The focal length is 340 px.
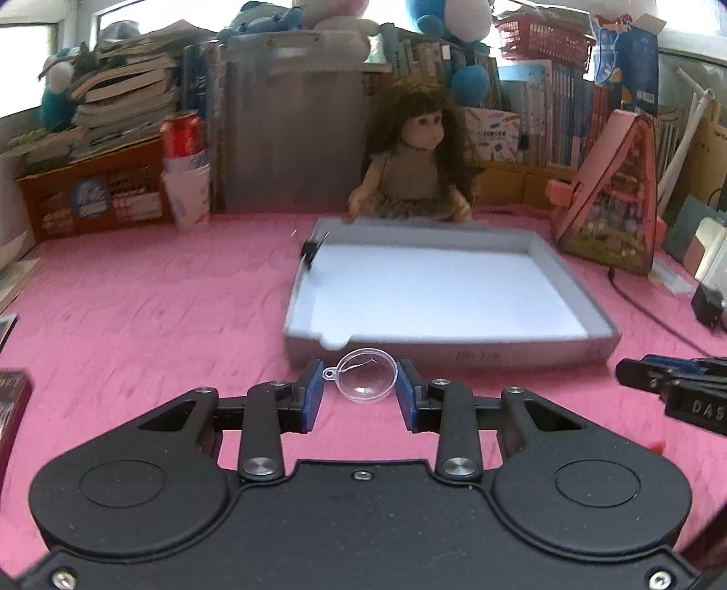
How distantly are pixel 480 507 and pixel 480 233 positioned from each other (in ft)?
1.399

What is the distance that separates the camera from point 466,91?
506 millimetres

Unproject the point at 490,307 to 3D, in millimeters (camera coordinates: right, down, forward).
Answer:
(133, 22, 335)

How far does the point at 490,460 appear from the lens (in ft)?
0.624

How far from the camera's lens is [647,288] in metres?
0.385

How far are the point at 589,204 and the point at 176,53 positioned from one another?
68.1 centimetres

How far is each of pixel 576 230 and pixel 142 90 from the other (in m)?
0.708

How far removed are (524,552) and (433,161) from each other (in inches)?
19.77

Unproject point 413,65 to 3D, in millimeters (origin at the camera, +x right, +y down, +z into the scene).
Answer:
(93, -402, 517)

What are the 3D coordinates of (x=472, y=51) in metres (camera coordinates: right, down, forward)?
(0.206, -0.439, 0.498)

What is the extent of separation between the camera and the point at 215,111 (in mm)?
454

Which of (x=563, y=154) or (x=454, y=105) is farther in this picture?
(x=563, y=154)

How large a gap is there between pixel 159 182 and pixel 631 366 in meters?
0.637

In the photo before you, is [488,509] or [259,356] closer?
[488,509]

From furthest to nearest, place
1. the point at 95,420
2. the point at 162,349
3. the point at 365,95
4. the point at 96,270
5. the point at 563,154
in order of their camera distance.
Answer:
the point at 563,154 → the point at 365,95 → the point at 96,270 → the point at 162,349 → the point at 95,420

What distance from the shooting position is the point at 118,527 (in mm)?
34

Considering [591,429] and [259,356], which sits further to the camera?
[259,356]

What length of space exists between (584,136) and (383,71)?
0.476m

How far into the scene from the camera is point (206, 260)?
1.303 feet

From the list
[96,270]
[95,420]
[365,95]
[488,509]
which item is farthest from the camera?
[365,95]

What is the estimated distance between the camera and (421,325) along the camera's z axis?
0.307 meters

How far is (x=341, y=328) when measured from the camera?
0.965 feet

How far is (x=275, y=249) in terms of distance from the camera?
427 mm
